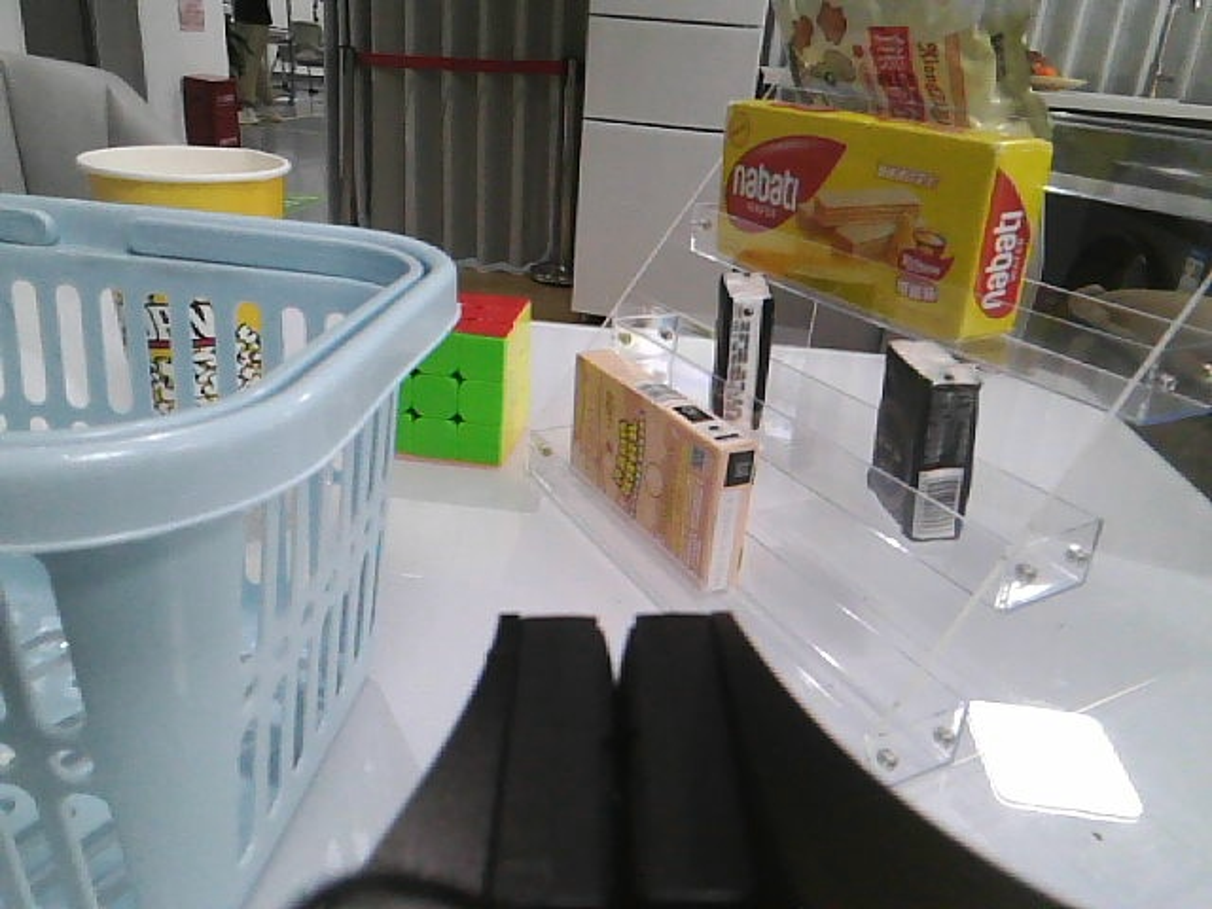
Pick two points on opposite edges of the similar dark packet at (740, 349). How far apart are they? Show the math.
True size ≈ 2.9 cm
Endpoints: (715, 347), (770, 352)
Size in pixels = sqrt((770 - 715)^2 + (352 - 347)^2) = 55 px
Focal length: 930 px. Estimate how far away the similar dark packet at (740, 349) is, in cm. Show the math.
Distance from the camera = focal length * true size / size in pixels = 930 * 2.9 / 55 = 49.0 cm
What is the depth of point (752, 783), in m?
0.081
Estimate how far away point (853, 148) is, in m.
0.474
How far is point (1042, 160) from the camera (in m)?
0.423
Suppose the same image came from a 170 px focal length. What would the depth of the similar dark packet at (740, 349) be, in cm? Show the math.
Distance from the camera = focal length * true size / size in pixels = 170 * 2.9 / 55 = 9.0 cm
